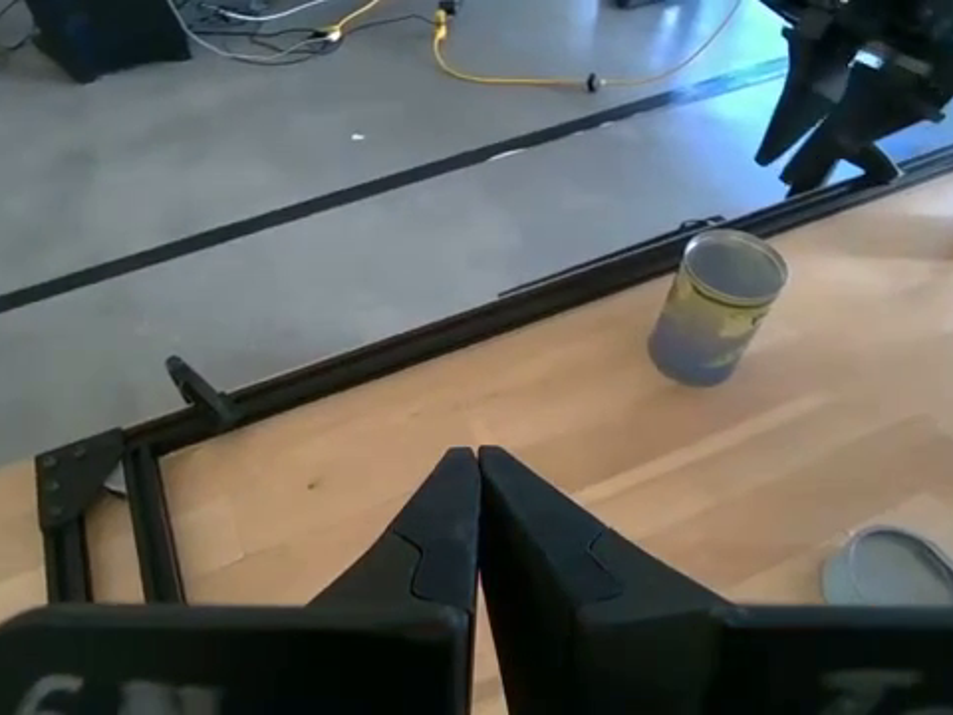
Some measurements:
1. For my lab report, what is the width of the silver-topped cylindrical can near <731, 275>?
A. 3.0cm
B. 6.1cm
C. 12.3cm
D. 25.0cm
B.
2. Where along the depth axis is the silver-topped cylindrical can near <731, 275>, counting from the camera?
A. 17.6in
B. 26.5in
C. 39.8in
A.
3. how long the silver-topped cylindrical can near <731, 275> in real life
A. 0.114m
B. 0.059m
A.
